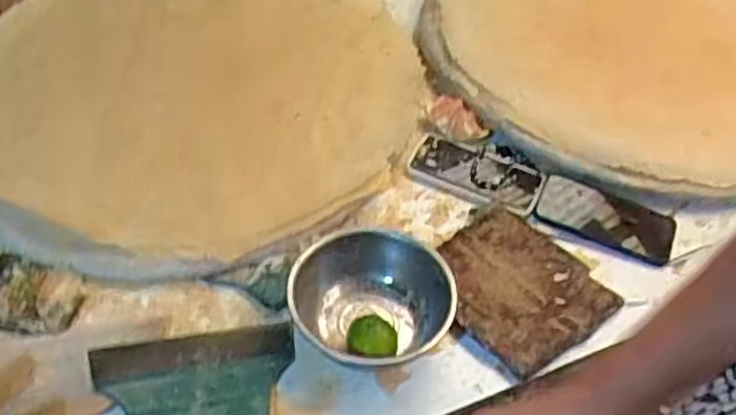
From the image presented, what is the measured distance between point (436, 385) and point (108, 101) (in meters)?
0.573

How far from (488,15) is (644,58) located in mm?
235

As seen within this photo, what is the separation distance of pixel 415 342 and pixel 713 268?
0.356 meters

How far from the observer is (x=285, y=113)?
100.9 centimetres

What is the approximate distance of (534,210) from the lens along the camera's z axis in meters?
0.924

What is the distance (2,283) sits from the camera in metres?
0.813

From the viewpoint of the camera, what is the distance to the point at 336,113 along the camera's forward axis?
3.359 feet

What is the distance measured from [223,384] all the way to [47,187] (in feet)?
1.266

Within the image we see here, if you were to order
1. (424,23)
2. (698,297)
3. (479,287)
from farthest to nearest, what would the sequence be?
(424,23), (479,287), (698,297)

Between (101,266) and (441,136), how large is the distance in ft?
1.480

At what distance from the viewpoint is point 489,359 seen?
0.784 meters

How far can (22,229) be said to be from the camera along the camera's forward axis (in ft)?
2.763

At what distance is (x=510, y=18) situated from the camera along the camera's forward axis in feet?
3.616

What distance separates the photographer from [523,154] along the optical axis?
997mm

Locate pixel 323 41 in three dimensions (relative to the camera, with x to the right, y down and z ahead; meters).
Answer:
(-0.064, -0.237, 1.088)

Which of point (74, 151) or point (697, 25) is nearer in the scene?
point (74, 151)

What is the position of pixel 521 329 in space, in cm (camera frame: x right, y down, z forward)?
(16.1, 12.7, 80.1)

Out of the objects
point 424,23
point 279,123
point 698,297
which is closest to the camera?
point 698,297

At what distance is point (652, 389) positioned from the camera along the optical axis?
0.502 meters

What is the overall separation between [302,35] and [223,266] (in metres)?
0.415

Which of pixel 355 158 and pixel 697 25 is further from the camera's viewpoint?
pixel 697 25

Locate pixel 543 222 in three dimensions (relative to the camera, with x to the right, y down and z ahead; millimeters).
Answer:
(210, 18, 918)

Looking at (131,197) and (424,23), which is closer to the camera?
(131,197)
